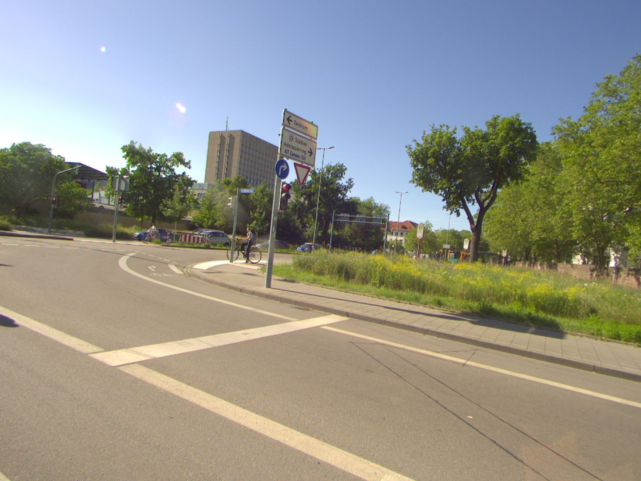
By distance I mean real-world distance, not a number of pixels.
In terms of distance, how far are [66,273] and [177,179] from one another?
47.1 meters

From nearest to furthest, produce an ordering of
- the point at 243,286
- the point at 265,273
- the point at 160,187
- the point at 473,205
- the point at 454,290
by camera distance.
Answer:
the point at 243,286
the point at 454,290
the point at 265,273
the point at 473,205
the point at 160,187

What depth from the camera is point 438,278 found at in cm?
1501

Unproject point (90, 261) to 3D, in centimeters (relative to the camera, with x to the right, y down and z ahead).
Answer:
(-817, 74, 1387)

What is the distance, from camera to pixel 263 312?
873cm

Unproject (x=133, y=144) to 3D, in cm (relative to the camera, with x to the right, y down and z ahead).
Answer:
(-2405, -1181, 5063)

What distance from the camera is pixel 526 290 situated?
1208cm

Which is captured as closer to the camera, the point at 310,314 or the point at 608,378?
the point at 608,378

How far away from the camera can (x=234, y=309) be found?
8712mm

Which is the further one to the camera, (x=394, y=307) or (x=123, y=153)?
(x=123, y=153)

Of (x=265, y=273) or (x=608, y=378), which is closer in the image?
(x=608, y=378)

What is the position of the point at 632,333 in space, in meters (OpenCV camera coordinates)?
(7.26, 2.09, 9.30)

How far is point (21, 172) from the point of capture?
3643 cm

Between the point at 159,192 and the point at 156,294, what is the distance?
146ft

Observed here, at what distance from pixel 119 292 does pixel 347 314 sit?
533cm

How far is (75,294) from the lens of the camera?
800 centimetres

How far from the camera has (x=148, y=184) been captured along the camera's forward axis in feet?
168

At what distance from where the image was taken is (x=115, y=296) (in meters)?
8.47

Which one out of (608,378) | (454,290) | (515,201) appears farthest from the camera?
(515,201)

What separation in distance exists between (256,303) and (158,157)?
5232 centimetres

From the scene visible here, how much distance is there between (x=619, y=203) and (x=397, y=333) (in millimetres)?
36101

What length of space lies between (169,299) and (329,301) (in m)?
4.16

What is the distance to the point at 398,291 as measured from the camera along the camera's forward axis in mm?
13327
